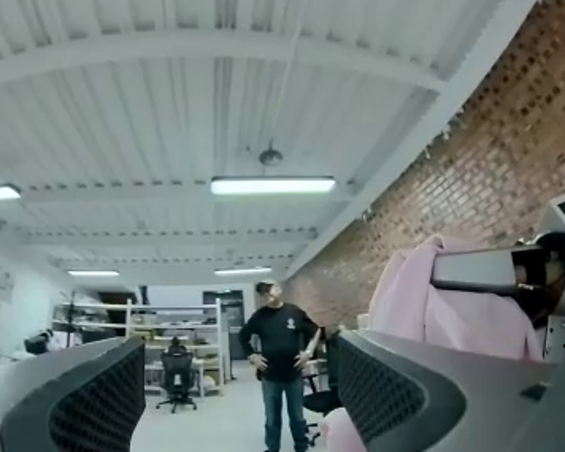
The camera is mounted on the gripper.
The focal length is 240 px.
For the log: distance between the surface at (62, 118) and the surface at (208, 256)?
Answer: 3895 mm
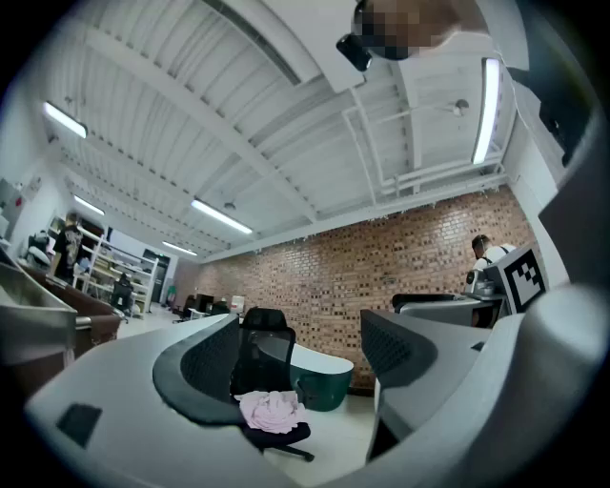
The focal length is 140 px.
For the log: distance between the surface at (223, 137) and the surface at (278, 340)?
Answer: 2098 mm
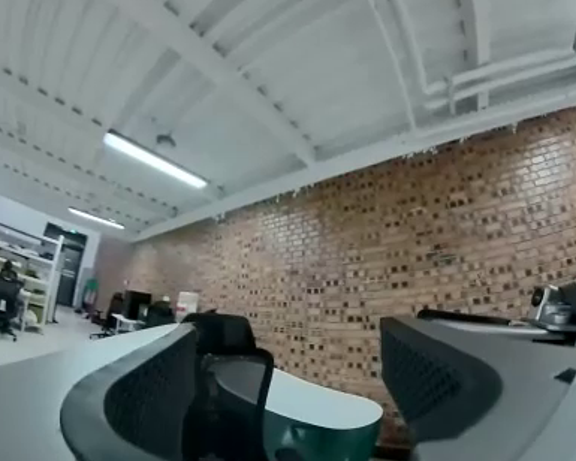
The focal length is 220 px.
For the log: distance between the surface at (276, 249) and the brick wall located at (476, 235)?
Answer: 1854 mm
